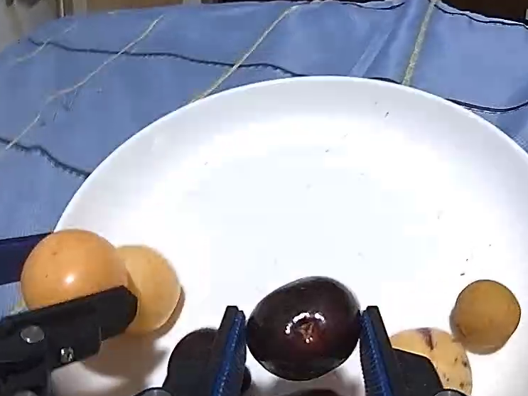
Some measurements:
How wide is the dark fruit seen at (303, 328) from the gripper's point of view, in metres?
0.031

Identify whichever of the white plate and the dark fruit seen at (303, 328) lies farther from the camera.
white plate

